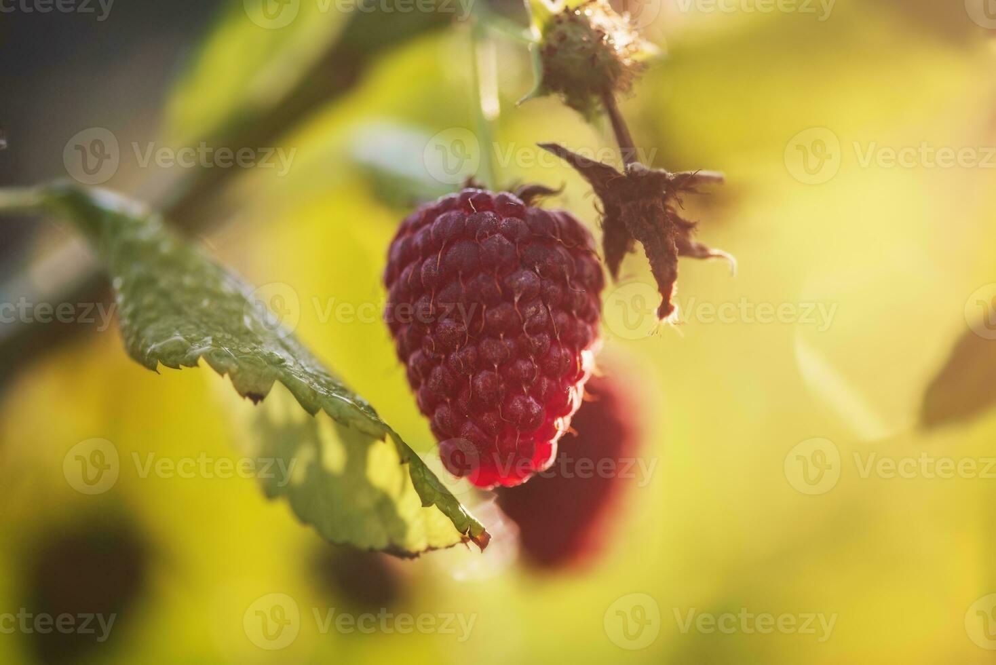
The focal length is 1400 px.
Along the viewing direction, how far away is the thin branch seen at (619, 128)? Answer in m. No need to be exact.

0.11 meters from the camera.

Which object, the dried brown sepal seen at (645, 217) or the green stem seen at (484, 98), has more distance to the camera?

The green stem is farther.

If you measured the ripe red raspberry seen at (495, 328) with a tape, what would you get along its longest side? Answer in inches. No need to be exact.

Somewhere around 1 inch.

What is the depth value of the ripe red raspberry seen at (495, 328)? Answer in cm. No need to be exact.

Estimated at 11 centimeters.

